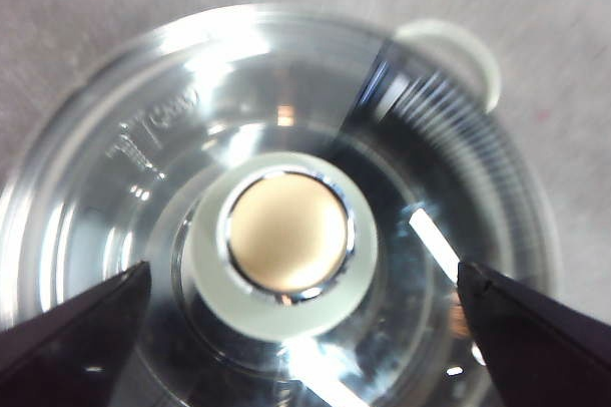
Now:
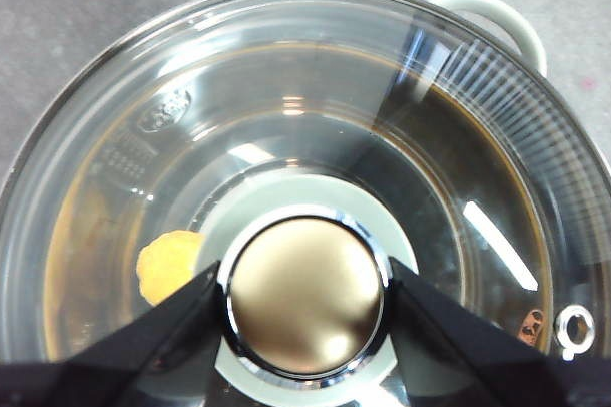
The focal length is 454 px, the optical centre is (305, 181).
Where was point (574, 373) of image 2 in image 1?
on the gripper
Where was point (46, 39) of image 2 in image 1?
[64, 50]
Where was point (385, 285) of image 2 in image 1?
moved
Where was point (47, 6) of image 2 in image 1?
[67, 22]
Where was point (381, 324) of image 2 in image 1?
moved
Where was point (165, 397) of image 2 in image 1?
on the gripper
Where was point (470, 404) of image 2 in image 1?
on the gripper
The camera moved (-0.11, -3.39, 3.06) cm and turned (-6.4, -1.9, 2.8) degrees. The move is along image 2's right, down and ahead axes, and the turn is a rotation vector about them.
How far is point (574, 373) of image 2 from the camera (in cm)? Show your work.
In image 1: it moves with the camera, so can't triangulate
Depth ≈ 5.5 cm
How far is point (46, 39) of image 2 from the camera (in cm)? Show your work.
In image 1: (64, 50)
Lens distortion: small
Corrected for the turn = (64, 50) rotated by (6.4, 1.9, -2.8) degrees = (67, 8)
Parallax in y = 8 − 39 = -31 px
Pixels from centre = 8 − 181 = -173 px
Depth = (focal length × move down − pixels from centre × move ahead) ÷ parallax = (454 × (-3.39) − (-173) × 3.06) ÷ (-31) = (-1539.06 − (-529.38)) ÷ (-31) = -1009.68 ÷ (-31) = 32.6 cm
